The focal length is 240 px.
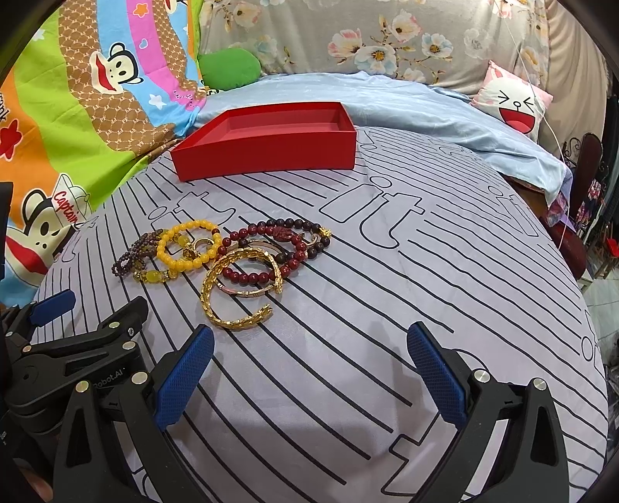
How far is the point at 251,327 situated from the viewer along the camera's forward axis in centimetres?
14.3

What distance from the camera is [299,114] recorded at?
0.422 meters

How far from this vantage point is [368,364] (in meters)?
0.123

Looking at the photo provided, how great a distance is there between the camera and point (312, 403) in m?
0.110

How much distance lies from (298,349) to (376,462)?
7.9 centimetres

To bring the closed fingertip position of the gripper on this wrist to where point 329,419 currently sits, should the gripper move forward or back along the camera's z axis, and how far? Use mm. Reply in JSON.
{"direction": "back", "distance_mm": 26}

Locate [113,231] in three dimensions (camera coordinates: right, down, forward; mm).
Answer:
(-245, -36, 223)

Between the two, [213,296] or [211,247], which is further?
[211,247]

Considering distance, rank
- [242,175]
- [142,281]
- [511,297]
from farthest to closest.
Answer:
[242,175] → [142,281] → [511,297]

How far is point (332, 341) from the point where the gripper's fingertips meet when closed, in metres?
0.017

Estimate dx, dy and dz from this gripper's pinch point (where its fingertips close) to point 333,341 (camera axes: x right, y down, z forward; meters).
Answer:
(0.012, 0.011, 0.005)

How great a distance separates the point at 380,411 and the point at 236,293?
118 mm

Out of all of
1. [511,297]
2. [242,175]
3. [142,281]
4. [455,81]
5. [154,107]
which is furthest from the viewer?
[455,81]

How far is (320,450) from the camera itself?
3.60 inches

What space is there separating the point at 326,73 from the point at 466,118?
800 millimetres

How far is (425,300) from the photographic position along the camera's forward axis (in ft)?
0.489

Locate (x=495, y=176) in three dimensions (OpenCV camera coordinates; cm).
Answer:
(31.0, -14.0, 29.4)

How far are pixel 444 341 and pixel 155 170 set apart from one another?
1.524 feet

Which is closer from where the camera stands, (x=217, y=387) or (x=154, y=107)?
(x=217, y=387)

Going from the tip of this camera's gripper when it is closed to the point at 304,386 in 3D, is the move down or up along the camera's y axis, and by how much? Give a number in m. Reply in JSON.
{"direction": "down", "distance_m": 0.032}

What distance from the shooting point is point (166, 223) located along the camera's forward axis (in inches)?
8.82

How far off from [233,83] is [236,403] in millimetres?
1237

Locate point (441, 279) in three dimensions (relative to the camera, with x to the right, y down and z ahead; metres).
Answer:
(0.097, 0.014, 0.159)

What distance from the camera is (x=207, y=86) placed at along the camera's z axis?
2.650ft

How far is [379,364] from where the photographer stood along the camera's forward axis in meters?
0.123

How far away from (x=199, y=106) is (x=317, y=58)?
0.803m

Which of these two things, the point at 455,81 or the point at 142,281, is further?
the point at 455,81
